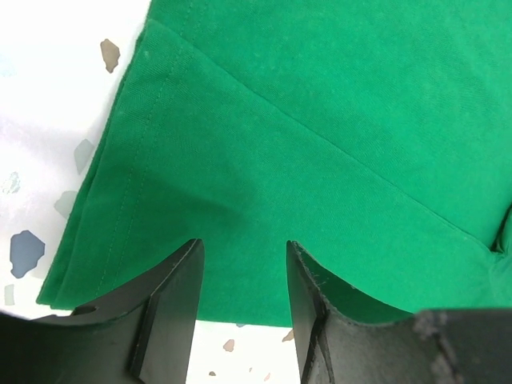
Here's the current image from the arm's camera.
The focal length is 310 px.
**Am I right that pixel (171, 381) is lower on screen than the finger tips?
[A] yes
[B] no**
[A]

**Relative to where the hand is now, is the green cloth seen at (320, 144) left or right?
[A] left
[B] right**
[B]

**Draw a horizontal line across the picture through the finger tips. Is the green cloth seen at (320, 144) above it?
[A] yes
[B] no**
[A]

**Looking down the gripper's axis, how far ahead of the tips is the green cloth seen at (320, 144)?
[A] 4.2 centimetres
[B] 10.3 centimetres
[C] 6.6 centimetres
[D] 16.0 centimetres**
[C]

